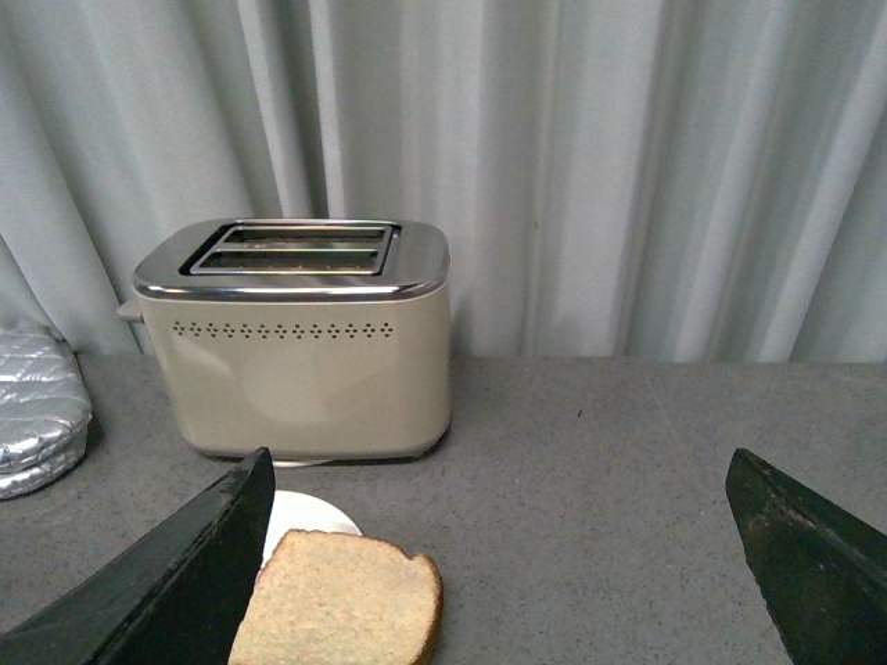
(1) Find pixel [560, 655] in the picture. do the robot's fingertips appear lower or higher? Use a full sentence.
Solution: The robot's fingertips are higher in the picture.
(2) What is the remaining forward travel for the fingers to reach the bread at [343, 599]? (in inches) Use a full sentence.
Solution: Depth-wise, along the approach, the bread at [343, 599] lies in front of the fingers by 5.9in.
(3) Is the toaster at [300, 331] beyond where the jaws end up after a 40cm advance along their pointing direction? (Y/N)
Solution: N
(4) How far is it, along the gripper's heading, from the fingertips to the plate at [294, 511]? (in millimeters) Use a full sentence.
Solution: The along-axis distance from the fingertips to the plate at [294, 511] works out to 235mm.
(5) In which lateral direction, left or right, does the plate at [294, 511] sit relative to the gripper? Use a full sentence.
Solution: The side of the gripper that the plate at [294, 511] is on is the left.
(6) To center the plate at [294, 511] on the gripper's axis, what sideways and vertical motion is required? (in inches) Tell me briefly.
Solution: The gripper should go 5.1in to the left and 10.6in down.
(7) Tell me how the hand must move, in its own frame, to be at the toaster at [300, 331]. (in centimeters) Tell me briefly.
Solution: Move 11.8cm to the left, 13.5cm down and 29.0cm forward.
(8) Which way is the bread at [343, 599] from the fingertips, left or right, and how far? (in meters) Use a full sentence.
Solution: Centering the tool tip on the bread at [343, 599] calls for a sideways translation of 0.075m to the left.
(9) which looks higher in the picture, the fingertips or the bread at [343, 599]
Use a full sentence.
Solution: The fingertips are higher in the picture.
